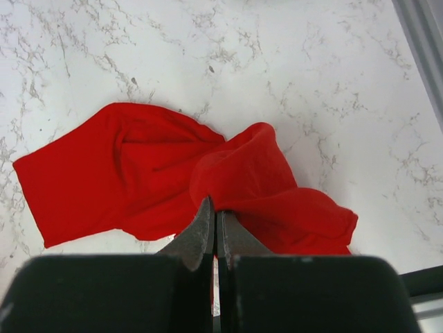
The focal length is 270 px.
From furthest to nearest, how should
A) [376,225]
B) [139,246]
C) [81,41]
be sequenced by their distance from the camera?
[81,41] → [139,246] → [376,225]

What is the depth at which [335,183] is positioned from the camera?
0.380 metres

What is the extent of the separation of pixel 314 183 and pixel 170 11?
0.355 meters

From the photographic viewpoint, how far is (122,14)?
1.482 feet

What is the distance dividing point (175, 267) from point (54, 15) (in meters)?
0.591

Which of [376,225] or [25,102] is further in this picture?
[25,102]

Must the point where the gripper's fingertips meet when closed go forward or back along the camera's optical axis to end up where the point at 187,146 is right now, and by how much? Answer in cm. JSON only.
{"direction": "forward", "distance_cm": 25.5}

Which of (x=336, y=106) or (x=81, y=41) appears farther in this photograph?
(x=81, y=41)

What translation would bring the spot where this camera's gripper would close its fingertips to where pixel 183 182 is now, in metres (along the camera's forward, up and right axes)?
(0.253, -0.001, -0.052)

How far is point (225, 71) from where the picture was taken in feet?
1.366

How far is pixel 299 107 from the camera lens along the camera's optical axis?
39.5cm

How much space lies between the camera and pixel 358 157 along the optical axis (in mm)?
377

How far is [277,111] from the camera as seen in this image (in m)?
0.400

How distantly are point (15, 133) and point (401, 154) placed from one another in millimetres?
615

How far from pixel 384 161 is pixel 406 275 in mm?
155

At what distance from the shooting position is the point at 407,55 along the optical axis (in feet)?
1.238

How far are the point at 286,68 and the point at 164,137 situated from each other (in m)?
0.212

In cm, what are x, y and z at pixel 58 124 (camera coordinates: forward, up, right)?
(45.5, 7.2, -27.3)

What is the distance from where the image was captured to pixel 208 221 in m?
0.109

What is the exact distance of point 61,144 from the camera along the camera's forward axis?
1.468 ft

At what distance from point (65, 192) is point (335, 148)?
1.397 feet

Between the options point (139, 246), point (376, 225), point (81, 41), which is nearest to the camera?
point (376, 225)

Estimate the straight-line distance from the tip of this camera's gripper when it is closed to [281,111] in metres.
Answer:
0.285

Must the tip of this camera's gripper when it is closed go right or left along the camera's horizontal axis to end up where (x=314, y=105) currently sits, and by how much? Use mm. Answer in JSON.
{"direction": "right", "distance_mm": 139}

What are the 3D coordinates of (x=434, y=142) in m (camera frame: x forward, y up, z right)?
(0.364, 0.033, 0.291)

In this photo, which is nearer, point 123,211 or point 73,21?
point 123,211

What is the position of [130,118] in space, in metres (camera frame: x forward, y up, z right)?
(0.423, 0.076, -0.139)
